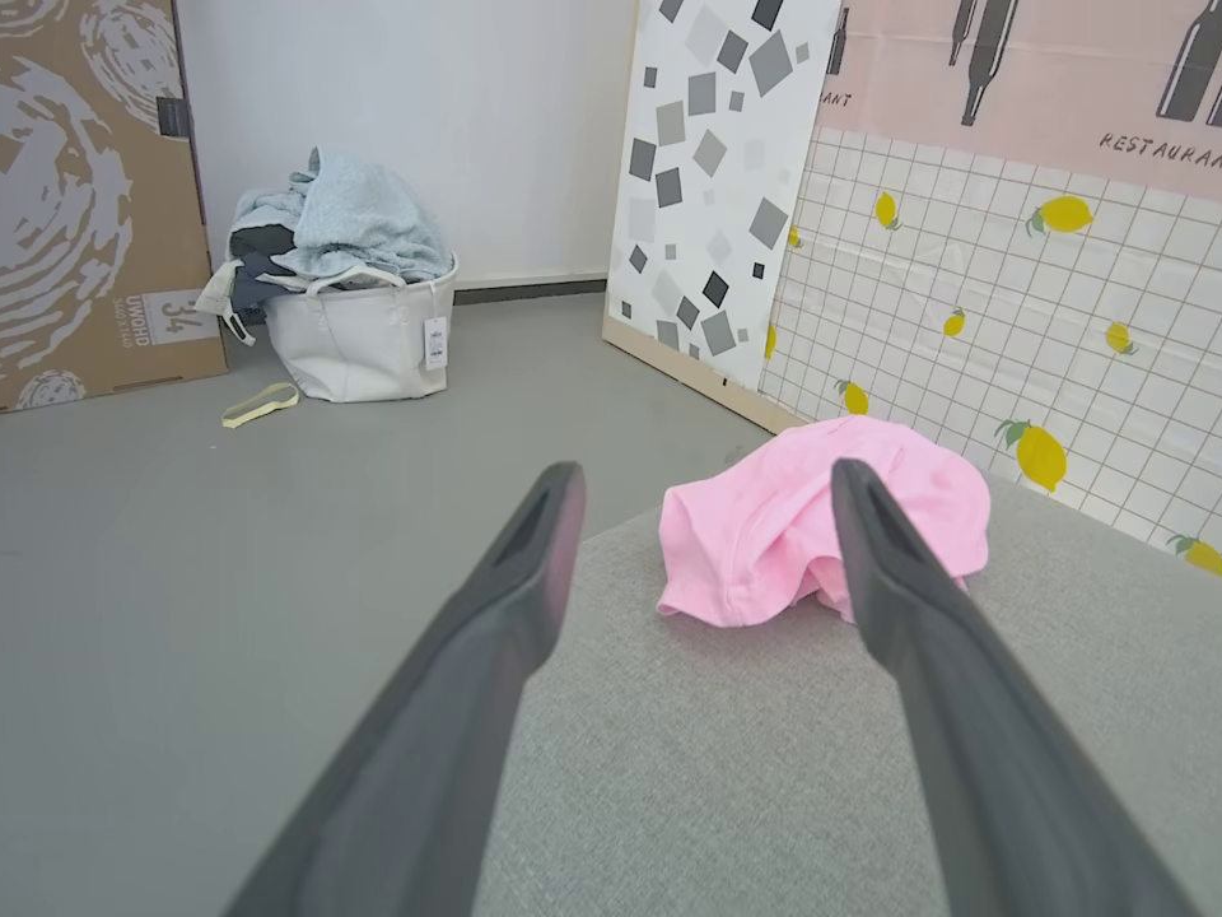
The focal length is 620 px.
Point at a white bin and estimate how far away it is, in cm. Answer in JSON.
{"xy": [360, 338], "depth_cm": 124.5}
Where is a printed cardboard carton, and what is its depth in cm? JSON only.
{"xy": [10, 204], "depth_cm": 102.8}
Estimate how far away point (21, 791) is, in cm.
56.9
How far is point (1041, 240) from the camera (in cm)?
92.0
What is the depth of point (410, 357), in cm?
130.3
